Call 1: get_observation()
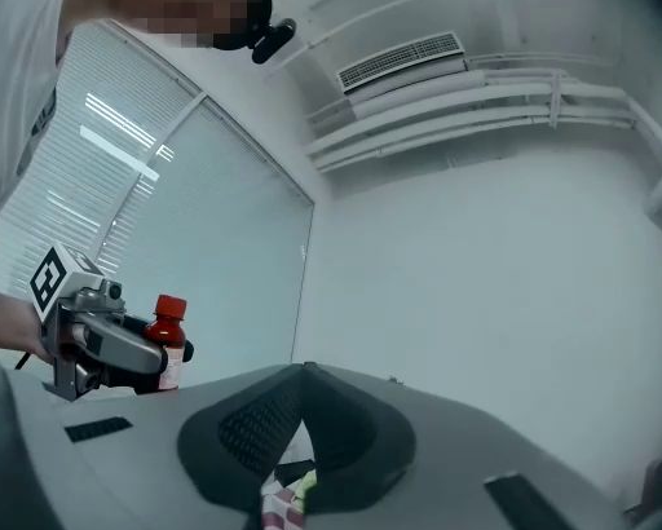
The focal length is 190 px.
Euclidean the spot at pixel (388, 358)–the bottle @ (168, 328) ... 121.7 centimetres.
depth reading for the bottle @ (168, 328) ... 13.9 centimetres.
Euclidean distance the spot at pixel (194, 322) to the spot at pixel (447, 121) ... 194.6 centimetres.
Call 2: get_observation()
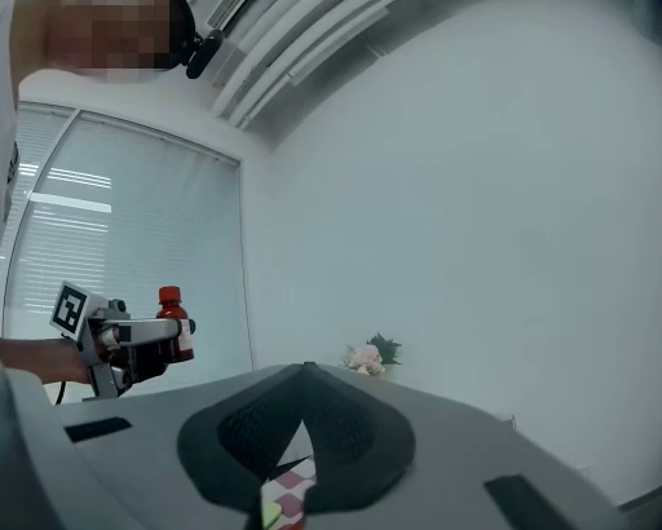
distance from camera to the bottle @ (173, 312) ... 19.9 centimetres.
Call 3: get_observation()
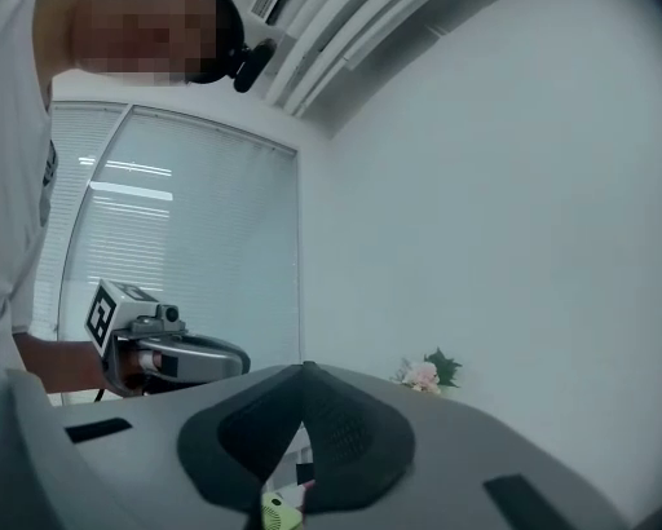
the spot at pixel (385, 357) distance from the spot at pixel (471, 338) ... 37.7 centimetres.
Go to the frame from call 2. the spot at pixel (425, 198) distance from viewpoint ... 74.3 centimetres.
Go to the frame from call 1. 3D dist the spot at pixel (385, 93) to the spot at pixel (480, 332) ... 164.6 centimetres.
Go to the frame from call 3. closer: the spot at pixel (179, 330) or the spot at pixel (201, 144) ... The spot at pixel (179, 330).
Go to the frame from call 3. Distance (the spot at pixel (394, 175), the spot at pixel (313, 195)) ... 49.9 centimetres.
